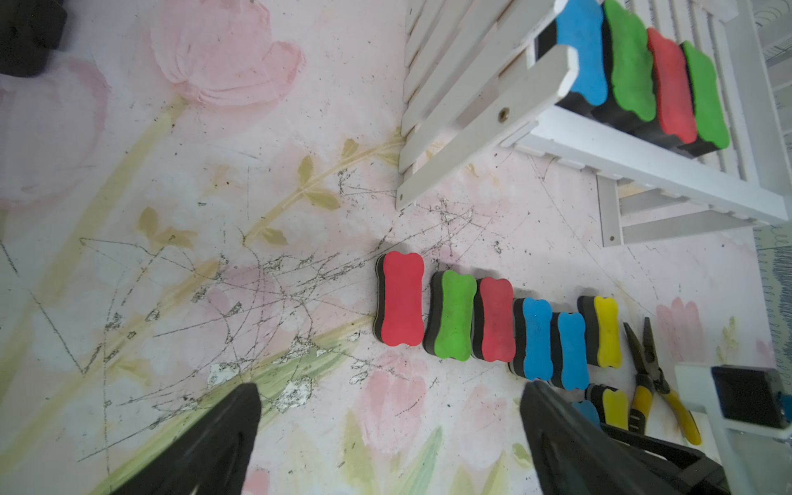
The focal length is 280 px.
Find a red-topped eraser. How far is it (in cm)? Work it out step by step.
Location: (400, 269)
Opposite edges: (378, 299), (421, 299)
Size in the image = 421 - 378 = 43 px
Physical size ~ 3.6 cm
Depth = focal length * physical size / size in the image = 280 * 3.6 / 43 = 23.4 cm
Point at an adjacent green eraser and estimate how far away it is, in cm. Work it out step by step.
Location: (446, 341)
Opposite edges: (429, 312), (471, 317)
Size in the image = sqrt((471 - 429)**2 + (317 - 312)**2) = 42 px
Physical size ~ 3.7 cm
Depth = focal length * physical size / size in the image = 280 * 3.7 / 42 = 24.7 cm
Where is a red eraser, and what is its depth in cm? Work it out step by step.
Location: (675, 100)
Opposite edges: (663, 36), (680, 139)
Size in the image = sqrt((680 - 663)**2 + (139 - 36)**2) = 104 px
Physical size ~ 6.8 cm
Depth = focal length * physical size / size in the image = 280 * 6.8 / 104 = 18.3 cm
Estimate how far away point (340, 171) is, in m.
0.249
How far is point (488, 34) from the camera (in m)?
0.164
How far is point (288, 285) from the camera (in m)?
0.218
